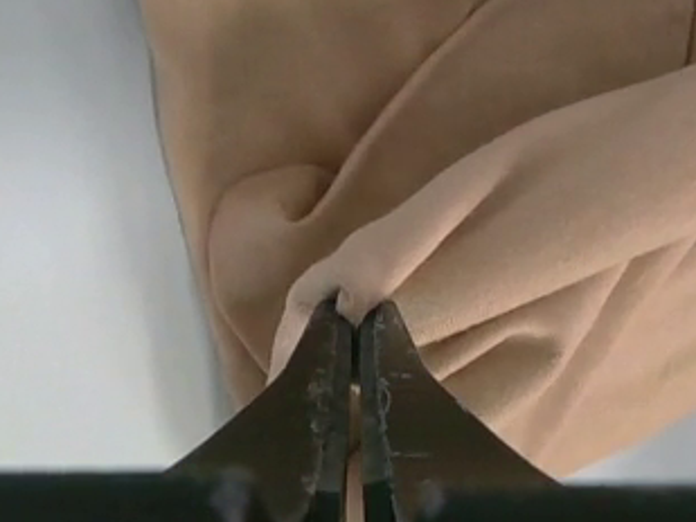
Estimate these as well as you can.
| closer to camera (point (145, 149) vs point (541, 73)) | Point (145, 149) |
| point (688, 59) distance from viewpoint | 285 mm |
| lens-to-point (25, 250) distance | 198 mm |
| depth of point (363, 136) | 233 mm |
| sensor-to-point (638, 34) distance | 271 mm |
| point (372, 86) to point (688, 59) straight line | 120 mm |
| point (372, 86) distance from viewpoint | 232 mm |
